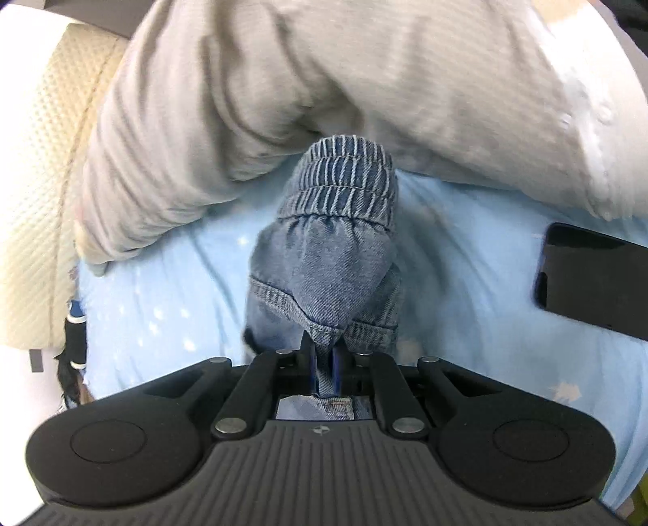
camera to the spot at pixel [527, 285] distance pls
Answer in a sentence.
The depth of the spot at pixel [527, 285] is 18.9 cm.

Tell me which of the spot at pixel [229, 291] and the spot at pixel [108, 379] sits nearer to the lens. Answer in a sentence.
Of the spot at pixel [108, 379] and the spot at pixel [229, 291], the one nearer the lens is the spot at pixel [229, 291].

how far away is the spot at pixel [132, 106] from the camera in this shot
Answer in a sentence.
In this image, the depth of the spot at pixel [132, 106] is roughly 18.7 cm.

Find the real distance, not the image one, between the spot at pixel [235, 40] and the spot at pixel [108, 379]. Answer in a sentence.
The direct distance between the spot at pixel [235, 40] and the spot at pixel [108, 379] works out to 105.9 cm.

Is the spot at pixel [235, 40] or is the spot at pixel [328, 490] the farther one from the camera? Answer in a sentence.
When the spot at pixel [235, 40] and the spot at pixel [328, 490] are compared by camera distance, the farther is the spot at pixel [235, 40].

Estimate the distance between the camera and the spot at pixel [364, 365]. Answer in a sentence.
The spot at pixel [364, 365] sits 9.3 cm from the camera.

